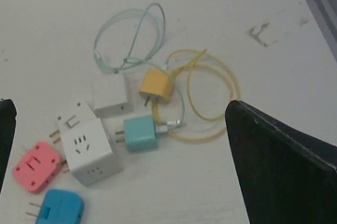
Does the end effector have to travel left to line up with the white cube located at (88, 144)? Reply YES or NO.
YES
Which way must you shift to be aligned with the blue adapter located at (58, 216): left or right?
left
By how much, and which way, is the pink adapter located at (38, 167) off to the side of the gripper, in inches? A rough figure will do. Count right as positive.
-5
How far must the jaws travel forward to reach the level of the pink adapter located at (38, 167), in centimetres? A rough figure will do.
14
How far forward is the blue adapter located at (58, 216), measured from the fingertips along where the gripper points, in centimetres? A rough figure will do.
7
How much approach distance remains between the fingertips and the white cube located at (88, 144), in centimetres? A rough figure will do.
14
